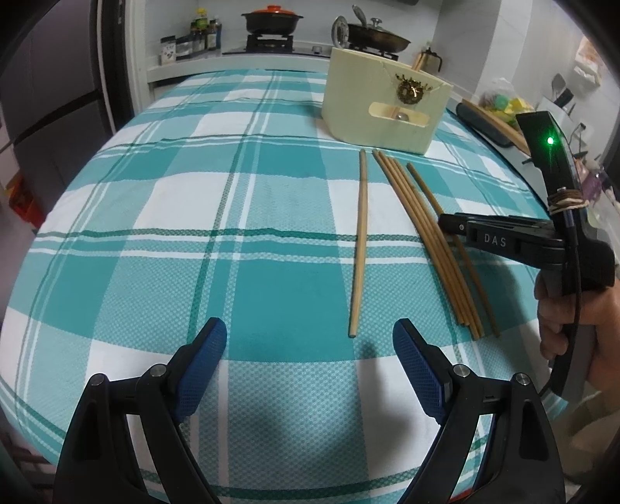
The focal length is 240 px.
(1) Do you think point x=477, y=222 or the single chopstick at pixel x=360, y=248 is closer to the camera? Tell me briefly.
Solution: Point x=477, y=222 is nearer.
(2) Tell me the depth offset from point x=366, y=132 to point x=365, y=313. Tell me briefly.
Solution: Approximately -0.129 m.
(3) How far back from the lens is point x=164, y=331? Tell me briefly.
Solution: Its depth is about 0.123 m.
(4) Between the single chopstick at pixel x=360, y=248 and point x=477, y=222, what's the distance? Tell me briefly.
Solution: Roughly 0.091 m in a straight line.
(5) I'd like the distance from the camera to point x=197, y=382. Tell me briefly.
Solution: It's 0.079 m away.
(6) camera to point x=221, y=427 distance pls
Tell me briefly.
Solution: Close to 0.096 m.
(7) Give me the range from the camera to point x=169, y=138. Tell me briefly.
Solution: About 0.261 m from the camera.
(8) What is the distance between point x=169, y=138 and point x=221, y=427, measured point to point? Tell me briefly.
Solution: Roughly 0.335 m in a straight line.
